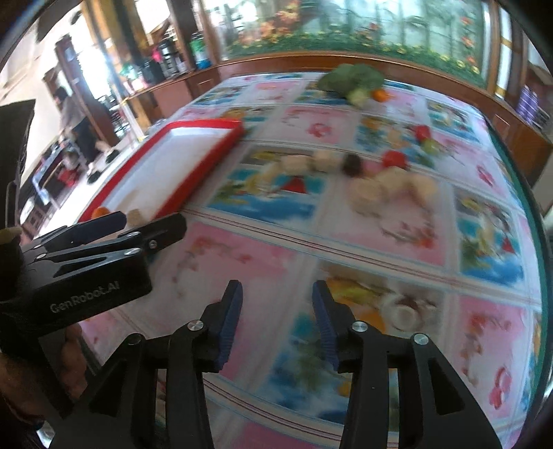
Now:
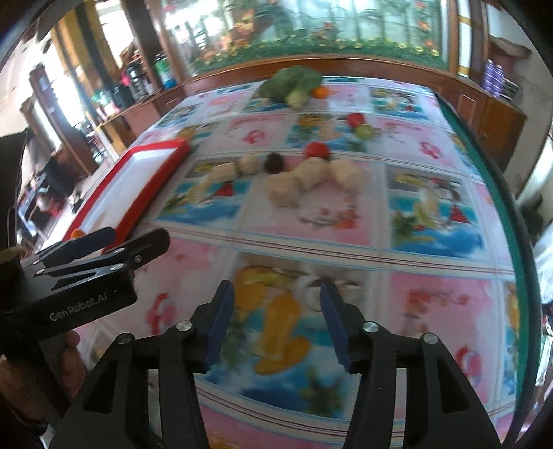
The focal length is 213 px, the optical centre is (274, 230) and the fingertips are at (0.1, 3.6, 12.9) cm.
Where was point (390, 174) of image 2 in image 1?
[457, 196]
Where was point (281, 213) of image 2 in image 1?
[363, 222]
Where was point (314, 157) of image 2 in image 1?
[396, 167]
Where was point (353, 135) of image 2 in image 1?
[420, 148]
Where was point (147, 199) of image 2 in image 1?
[195, 181]
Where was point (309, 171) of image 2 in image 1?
[393, 182]
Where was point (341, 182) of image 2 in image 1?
[421, 198]
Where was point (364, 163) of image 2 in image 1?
[435, 181]
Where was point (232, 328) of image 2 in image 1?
[315, 348]
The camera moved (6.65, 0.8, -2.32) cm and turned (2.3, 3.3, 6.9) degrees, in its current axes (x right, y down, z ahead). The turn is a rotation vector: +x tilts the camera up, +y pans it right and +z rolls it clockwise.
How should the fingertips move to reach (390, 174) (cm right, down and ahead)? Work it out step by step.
Same point in image 1: (457, 196)
Lens distortion: too large to triangulate
Depth by eye: about 22.7 cm
Right of the camera: about 14.2 cm
Down from the camera: about -6.9 cm
From the fingertips = (right, down, depth) - fingertips = (14.2, -6.9, 22.7) - (0.1, 3.6, 12.9) = (14.1, -10.5, 9.8) cm
Between the fingers? no
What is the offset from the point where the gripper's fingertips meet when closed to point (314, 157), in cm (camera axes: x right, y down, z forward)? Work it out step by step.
Same point in image 1: (396, 167)
Lens distortion: too large to triangulate
Depth by eye: about 22.6 cm
Right of the camera: about 4.4 cm
Down from the camera: about -8.2 cm
From the fingertips = (right, down, depth) - fingertips = (4.4, -8.2, 22.6) - (0.1, 3.6, 12.9) = (4.3, -11.8, 9.7) cm
Between the fingers? no
